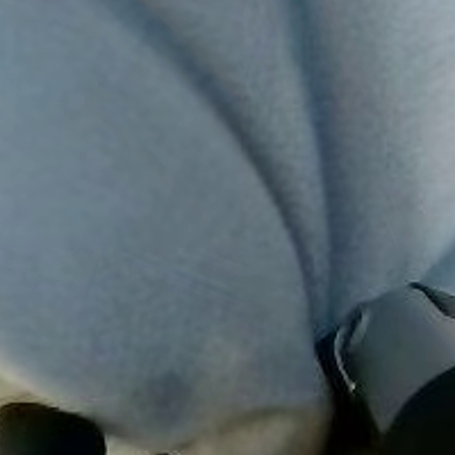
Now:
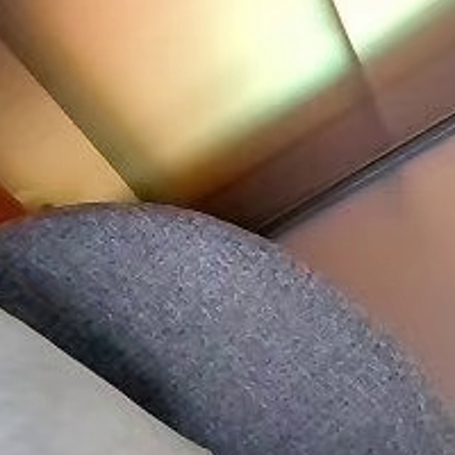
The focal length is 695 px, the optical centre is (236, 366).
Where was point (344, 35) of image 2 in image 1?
out of view
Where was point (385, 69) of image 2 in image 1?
out of view
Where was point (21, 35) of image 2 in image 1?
out of view
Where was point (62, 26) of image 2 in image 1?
out of view
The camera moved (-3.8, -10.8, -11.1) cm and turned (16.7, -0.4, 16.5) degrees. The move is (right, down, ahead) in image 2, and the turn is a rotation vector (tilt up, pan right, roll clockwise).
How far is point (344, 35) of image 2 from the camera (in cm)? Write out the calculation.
Same point in image 1: out of view, so can't triangulate
Depth by eye: about 109.8 cm
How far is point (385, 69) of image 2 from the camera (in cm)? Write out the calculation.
Same point in image 1: out of view, so can't triangulate
Depth by eye: about 115.1 cm
